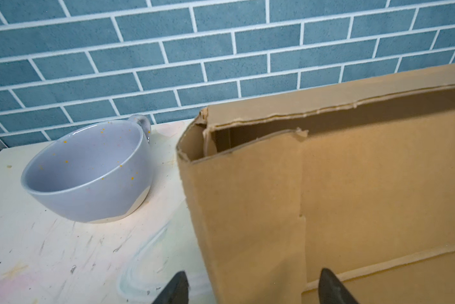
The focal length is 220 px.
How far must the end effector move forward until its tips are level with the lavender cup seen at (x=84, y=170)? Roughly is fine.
0.19 m
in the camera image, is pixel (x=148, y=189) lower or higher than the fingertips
higher
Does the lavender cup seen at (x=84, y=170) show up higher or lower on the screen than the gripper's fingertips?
higher
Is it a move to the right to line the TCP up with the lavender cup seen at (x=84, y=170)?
no
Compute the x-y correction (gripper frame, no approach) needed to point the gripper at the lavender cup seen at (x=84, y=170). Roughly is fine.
left: 0.23 m, then down: 0.07 m
